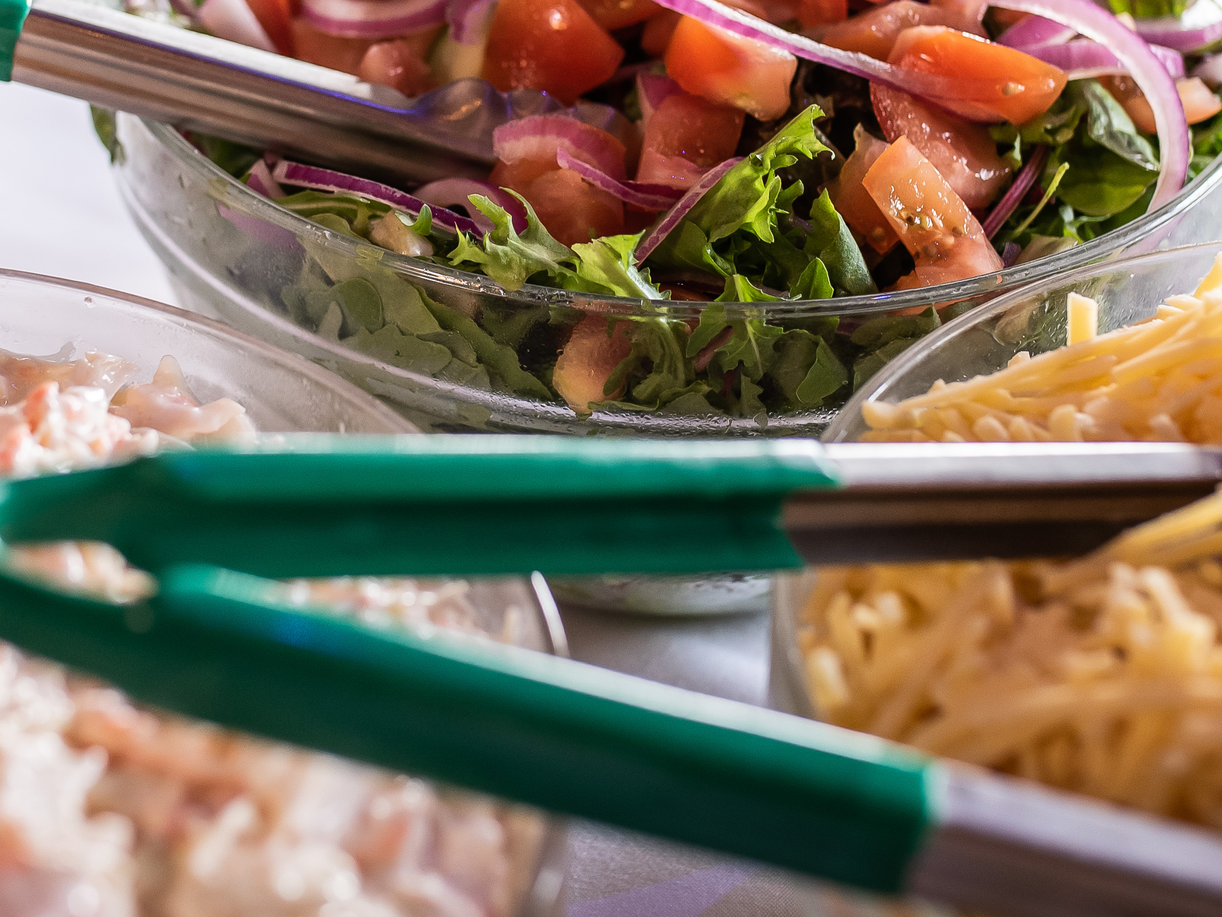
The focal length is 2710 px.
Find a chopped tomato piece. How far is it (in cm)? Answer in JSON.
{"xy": [974, 74], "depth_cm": 51.7}
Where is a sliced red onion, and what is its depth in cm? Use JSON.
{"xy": [747, 24], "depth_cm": 52.3}
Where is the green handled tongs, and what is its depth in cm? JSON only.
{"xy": [690, 731], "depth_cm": 34.0}
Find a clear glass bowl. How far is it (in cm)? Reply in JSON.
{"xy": [533, 325], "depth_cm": 47.4}
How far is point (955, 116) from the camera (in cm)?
52.2
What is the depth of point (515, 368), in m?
0.478
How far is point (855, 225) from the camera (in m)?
0.509
